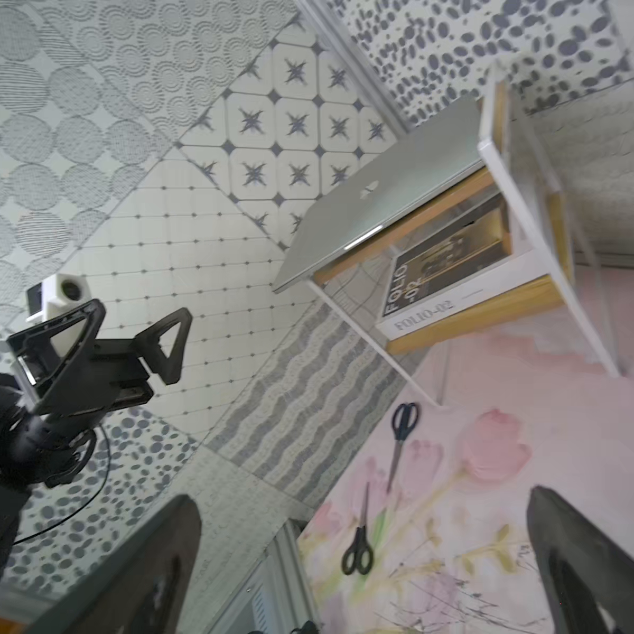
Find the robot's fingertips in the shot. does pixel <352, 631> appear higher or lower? Lower.
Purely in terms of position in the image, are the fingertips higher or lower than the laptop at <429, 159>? Lower.
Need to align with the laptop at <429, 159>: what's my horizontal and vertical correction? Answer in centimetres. 7.6 centimetres right; 5.0 centimetres up.
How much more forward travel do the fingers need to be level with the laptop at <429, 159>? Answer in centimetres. Approximately 36.9 centimetres.
